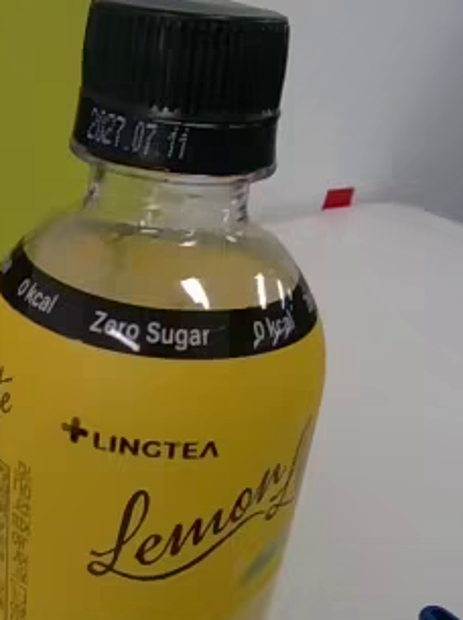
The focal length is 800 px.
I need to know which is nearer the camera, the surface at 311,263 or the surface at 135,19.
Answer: The surface at 135,19
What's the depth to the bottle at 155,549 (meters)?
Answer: 0.123 metres
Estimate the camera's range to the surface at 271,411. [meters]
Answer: 0.123 metres
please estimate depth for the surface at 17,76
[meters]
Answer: 0.289 metres
